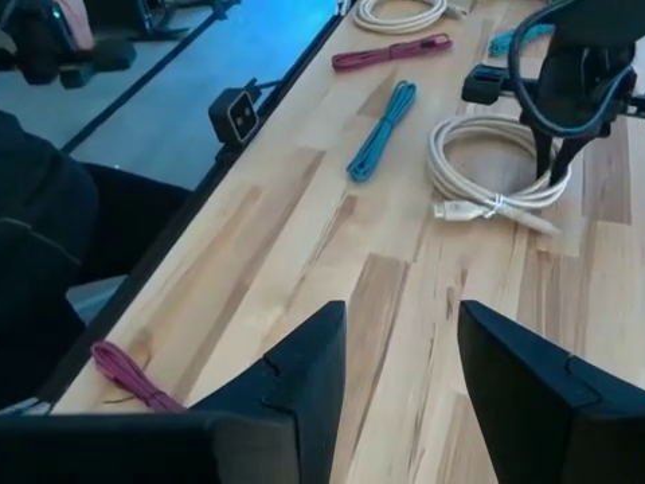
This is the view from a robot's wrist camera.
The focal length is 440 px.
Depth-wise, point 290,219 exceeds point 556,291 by 94 mm.
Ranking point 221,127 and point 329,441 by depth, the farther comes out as point 221,127.
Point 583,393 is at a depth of 58 mm.
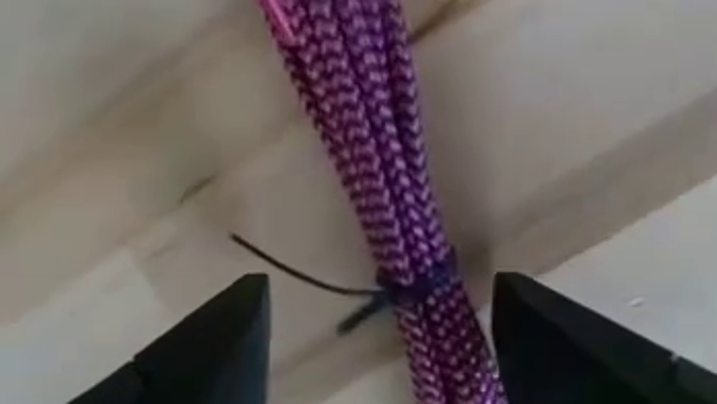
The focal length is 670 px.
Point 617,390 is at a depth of 70 mm.
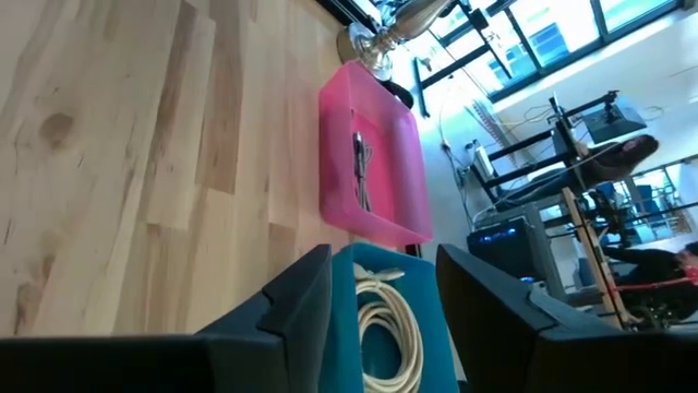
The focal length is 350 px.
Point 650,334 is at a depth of 38 mm.
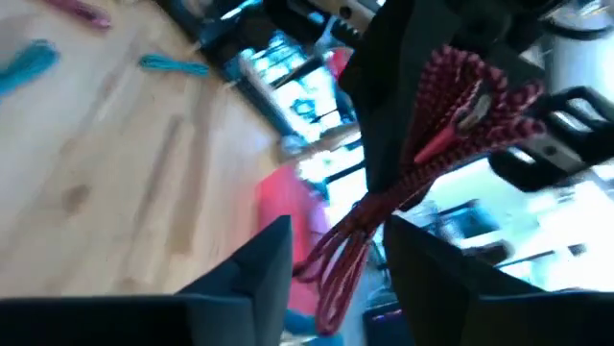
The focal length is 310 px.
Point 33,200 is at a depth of 282 mm.
